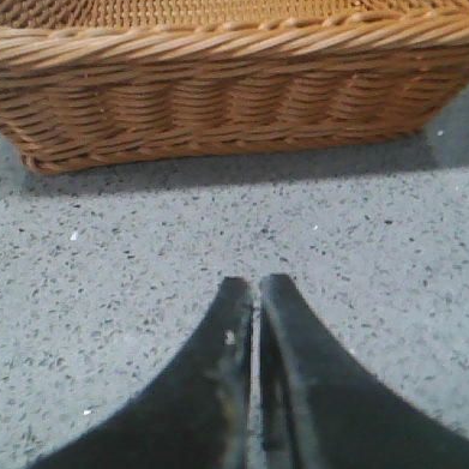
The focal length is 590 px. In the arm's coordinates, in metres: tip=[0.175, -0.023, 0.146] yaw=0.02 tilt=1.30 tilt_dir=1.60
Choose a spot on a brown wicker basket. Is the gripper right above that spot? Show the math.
Brown wicker basket: at (108, 40)
Going straight down, the gripper lands at: (247, 462)
Gap right in the picture ~ -0.044 m
Gap up in the picture ~ 0.101 m
Picture right, in the arm's axes = (cos(yaw), sin(yaw)) = (cos(0.02), sin(0.02)) = (1.000, 0.020)
Picture up, in the arm's axes = (-sin(yaw), cos(yaw)) = (-0.020, 1.000)
Move = gap right * picture right + gap up * picture up = -0.044 * (1.000, 0.020) + 0.101 * (-0.020, 1.000) = (-0.046, 0.100) m
Target = tip + move = (0.175, -0.023) + (-0.046, 0.100) = (0.129, 0.077) m
Length of the move = sqrt((-0.046)**2 + 0.100**2) = 0.110 m
Lined up (within 0.02 m)? 0.110 >= 0.02, so no
